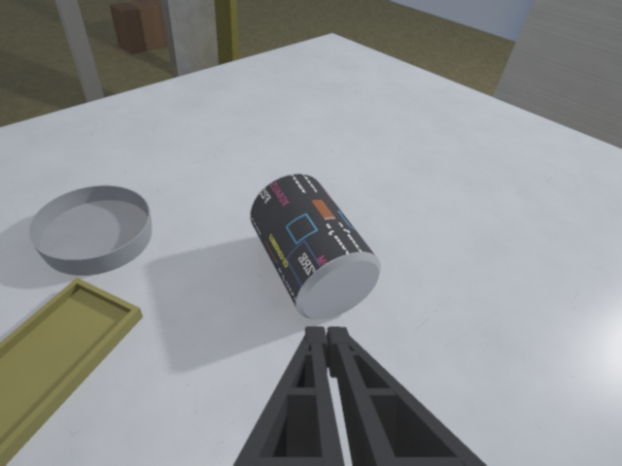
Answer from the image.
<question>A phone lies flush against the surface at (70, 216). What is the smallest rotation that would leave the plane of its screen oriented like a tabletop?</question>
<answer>Roughly 0°</answer>
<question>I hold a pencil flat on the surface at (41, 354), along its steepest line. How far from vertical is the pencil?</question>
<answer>Roughly 90°</answer>
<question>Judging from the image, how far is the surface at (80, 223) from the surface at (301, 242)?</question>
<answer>Roughly 22.4 cm</answer>
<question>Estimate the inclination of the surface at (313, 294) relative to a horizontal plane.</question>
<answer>Roughly 89°</answer>
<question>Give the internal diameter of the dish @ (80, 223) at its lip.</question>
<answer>Roughly 9.6 cm</answer>
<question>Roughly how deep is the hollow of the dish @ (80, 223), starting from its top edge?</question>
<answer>Roughly 1.7 cm</answer>
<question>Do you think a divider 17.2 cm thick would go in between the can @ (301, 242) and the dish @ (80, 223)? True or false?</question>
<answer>False</answer>
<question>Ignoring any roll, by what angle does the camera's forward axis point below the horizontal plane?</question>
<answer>Roughly 44°</answer>
